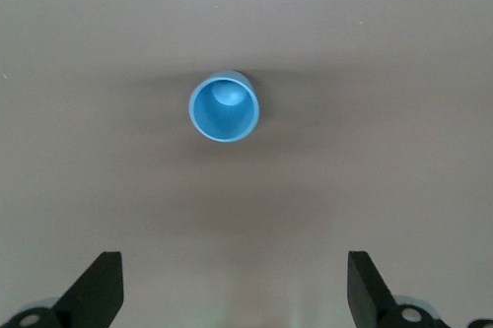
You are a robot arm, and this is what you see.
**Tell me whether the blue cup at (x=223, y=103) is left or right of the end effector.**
Left

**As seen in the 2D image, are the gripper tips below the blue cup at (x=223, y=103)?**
Yes

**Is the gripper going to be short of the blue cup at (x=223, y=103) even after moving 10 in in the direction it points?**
Yes

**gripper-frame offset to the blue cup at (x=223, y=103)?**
Left: 1.7 in, up: 1.8 in and forward: 15.1 in

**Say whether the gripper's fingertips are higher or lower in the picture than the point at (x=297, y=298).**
Higher

